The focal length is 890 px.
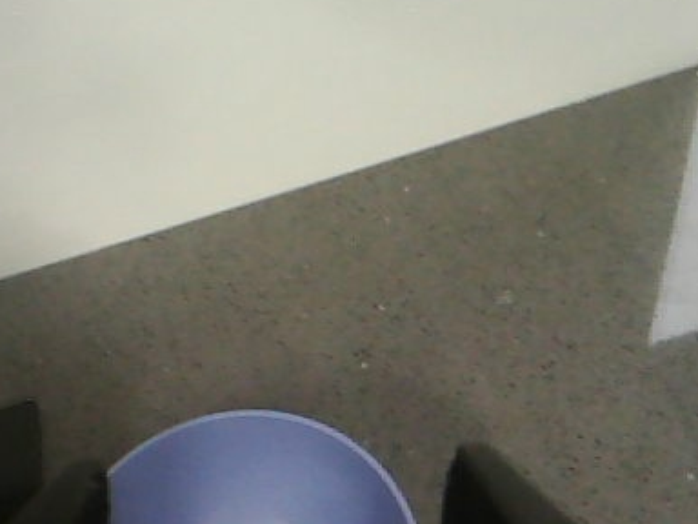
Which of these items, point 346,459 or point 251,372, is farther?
point 251,372

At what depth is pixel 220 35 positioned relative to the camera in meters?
0.506

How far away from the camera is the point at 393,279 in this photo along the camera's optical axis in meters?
0.521

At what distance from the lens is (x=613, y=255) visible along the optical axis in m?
0.514

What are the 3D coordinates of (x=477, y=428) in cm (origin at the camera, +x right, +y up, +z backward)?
(6.4, -8.3, -44.9)

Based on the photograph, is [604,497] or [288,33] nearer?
[604,497]

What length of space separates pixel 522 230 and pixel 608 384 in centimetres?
11.5

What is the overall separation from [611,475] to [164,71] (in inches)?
12.59

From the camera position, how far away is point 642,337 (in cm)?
47.4

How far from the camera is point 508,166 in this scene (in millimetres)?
573

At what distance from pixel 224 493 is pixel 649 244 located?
0.277m

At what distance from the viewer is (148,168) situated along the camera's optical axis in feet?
1.801

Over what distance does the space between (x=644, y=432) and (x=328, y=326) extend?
0.171 m

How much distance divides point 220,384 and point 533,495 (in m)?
0.396

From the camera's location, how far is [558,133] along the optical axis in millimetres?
588

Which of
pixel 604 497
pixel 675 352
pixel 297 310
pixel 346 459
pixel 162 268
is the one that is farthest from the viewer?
pixel 162 268

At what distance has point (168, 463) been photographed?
390 mm

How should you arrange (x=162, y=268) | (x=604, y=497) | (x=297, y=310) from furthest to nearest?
(x=162, y=268) → (x=297, y=310) → (x=604, y=497)

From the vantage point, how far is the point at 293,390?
1.566 ft

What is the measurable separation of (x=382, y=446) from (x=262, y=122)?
0.220 m

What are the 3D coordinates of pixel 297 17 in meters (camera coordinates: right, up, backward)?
(-0.030, 0.140, -0.511)

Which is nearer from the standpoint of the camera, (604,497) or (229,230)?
(604,497)

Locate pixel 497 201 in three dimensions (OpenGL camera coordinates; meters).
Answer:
(0.090, 0.037, -0.554)
